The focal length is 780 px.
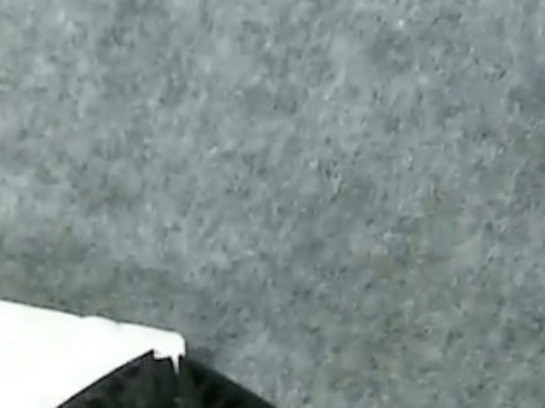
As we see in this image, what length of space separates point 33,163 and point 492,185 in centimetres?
8.7

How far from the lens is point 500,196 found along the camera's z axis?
0.157 meters

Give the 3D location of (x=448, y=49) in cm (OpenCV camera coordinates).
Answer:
(3.3, -2.8, 15.2)

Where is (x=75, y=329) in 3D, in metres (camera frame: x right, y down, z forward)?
(-0.037, 0.023, 0.144)

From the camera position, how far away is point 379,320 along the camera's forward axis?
6.12 inches

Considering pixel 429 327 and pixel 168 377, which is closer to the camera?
pixel 168 377

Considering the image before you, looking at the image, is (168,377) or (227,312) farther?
(227,312)

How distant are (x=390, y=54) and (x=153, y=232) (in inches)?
2.16

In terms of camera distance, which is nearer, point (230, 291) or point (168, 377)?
point (168, 377)

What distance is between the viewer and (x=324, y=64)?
0.485 feet

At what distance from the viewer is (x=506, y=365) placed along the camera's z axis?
16.1 cm

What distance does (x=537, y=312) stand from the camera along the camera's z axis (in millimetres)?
161

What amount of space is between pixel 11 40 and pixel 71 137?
0.063ft

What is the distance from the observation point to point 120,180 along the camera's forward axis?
14.3 centimetres

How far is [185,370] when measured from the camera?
0.126m

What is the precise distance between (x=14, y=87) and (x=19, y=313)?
41 millimetres

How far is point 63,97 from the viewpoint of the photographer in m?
0.140

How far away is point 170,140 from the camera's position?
0.472 ft

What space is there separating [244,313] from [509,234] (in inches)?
2.15

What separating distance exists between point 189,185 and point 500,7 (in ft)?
0.218

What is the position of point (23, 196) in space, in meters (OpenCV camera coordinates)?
(-0.045, -0.001, 0.140)
